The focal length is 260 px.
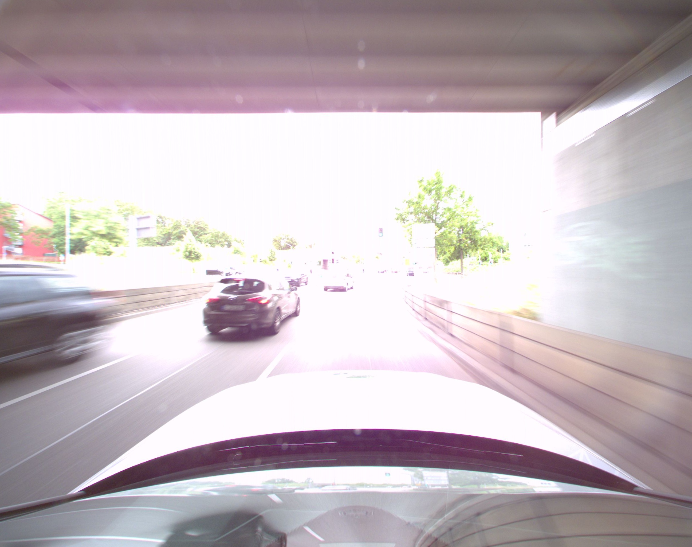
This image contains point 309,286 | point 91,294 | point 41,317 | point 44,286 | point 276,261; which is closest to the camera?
point 41,317

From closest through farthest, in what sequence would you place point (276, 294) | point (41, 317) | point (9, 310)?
point (9, 310), point (41, 317), point (276, 294)

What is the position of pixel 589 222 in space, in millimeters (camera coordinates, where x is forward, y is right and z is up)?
(4968, 4585, 932)

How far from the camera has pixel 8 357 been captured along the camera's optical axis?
358 cm

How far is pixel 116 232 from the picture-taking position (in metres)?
17.8

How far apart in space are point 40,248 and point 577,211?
315 feet

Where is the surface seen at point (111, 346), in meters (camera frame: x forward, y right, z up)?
(5.07, -4.69, -1.43)

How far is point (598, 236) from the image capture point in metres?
4.80

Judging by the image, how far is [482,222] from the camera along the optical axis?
31.0 m

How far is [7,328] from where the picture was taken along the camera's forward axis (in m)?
3.53

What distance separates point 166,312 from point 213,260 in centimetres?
5565

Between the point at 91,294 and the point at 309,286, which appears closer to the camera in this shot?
the point at 91,294

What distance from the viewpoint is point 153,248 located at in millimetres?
59386

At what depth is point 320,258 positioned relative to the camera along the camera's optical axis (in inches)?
2891

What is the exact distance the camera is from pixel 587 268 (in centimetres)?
504

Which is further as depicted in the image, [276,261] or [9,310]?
[276,261]

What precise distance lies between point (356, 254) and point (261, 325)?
239ft

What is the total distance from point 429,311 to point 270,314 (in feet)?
14.4

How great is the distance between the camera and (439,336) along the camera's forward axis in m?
5.78

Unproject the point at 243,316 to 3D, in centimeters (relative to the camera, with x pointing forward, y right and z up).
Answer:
(572, -238, -98)

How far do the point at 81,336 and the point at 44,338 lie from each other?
61 centimetres

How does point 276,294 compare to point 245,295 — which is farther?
point 276,294

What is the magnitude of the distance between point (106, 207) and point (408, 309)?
69.8 ft
